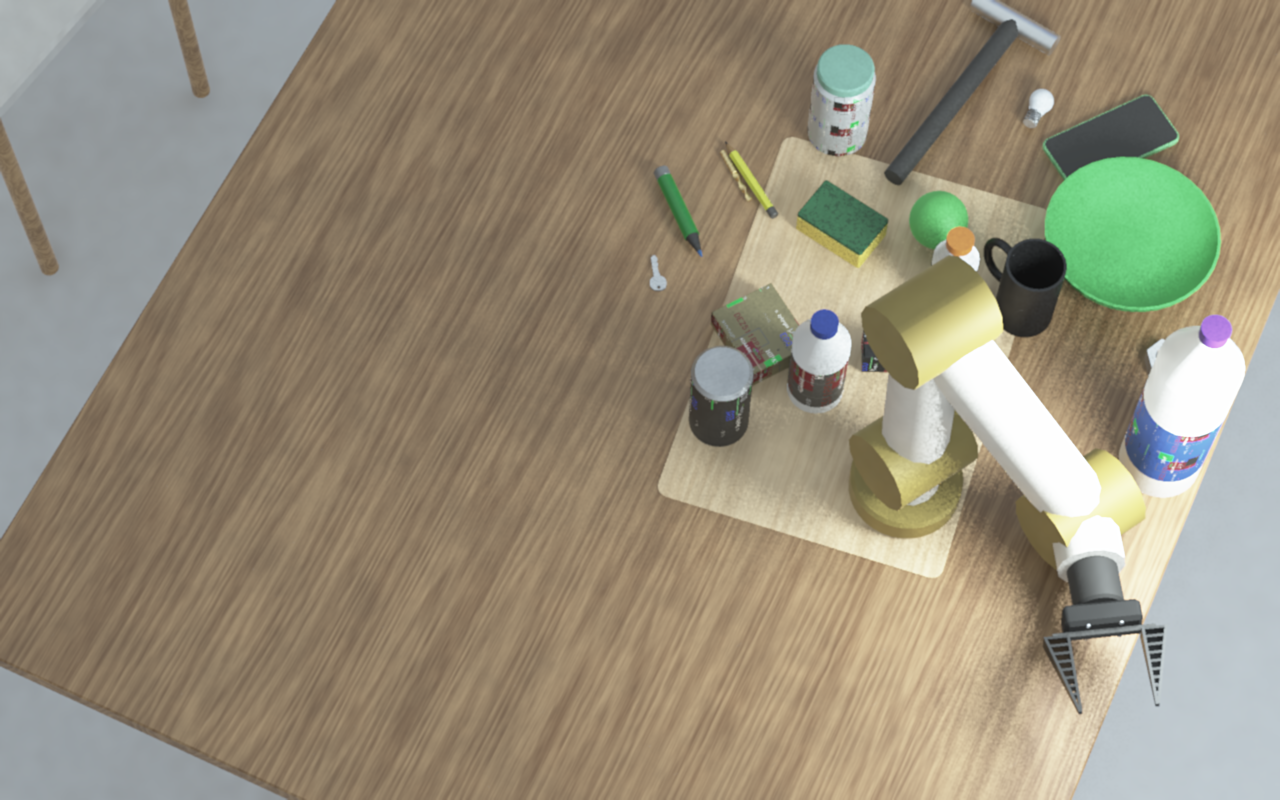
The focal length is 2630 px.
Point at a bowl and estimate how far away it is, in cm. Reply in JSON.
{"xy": [1133, 234], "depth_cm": 299.7}
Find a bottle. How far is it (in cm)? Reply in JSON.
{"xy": [818, 363], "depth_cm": 279.7}
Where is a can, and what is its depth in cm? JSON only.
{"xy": [720, 396], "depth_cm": 277.1}
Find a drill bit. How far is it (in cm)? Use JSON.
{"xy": [735, 174], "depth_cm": 302.8}
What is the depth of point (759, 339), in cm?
290.5
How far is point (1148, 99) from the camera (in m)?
3.073
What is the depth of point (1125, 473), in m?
2.751
